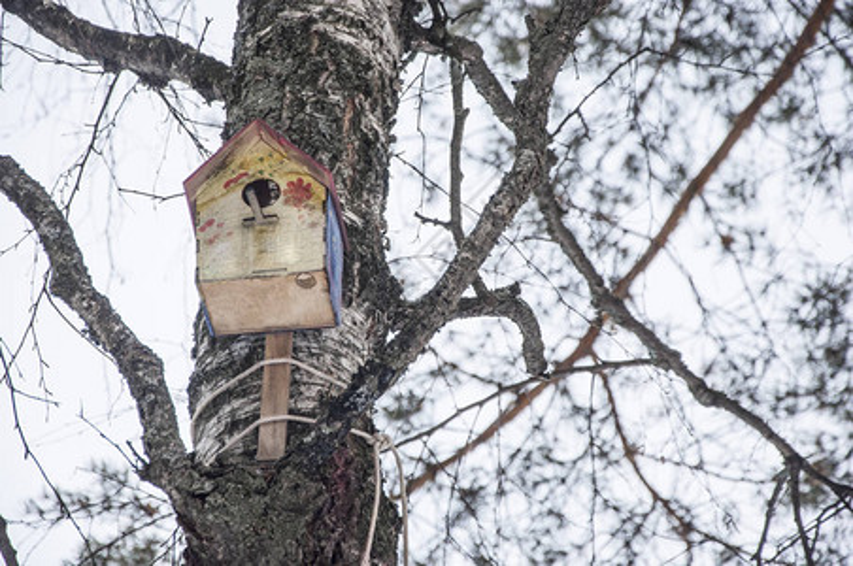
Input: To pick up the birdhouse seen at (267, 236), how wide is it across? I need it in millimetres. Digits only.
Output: 185
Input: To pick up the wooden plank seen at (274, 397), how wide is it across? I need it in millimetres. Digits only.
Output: 34
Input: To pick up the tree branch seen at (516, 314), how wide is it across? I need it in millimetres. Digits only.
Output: 32
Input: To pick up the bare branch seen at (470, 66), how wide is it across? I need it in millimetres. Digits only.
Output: 40
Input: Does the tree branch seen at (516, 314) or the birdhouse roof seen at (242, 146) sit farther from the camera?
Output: tree branch
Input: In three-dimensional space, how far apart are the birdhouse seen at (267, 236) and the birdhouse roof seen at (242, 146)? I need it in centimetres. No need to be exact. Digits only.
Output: 13
